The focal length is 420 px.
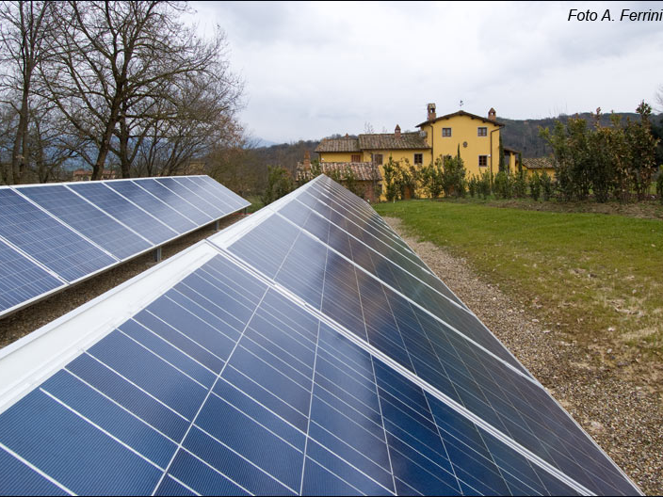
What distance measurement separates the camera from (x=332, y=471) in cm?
148

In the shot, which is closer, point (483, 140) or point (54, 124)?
point (54, 124)

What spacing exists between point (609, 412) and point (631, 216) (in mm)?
11721

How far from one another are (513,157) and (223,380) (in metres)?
63.2

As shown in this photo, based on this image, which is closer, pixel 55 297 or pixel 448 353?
pixel 448 353

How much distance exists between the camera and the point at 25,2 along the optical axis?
14872mm

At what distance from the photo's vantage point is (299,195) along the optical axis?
921 cm

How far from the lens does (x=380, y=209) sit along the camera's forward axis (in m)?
29.4

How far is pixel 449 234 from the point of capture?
17816 millimetres

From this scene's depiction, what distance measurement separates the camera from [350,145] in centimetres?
5359

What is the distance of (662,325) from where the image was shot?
766cm

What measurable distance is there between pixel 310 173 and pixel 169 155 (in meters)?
10.9

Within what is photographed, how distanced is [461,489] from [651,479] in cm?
403

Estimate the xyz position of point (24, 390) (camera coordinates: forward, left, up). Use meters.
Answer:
(1.30, 0.94, -0.43)

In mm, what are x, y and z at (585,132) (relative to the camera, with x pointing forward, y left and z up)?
(17881, -10726, 4909)

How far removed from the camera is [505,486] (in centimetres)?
188

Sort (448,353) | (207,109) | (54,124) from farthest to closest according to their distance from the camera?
(207,109), (54,124), (448,353)

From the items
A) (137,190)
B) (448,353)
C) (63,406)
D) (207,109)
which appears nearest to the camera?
(63,406)

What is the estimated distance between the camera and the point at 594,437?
497cm

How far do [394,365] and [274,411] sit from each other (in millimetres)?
1085

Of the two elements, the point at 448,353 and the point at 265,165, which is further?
the point at 265,165

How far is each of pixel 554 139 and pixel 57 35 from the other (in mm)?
20373

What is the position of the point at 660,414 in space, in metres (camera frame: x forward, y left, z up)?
(5.40, -4.20, -2.12)
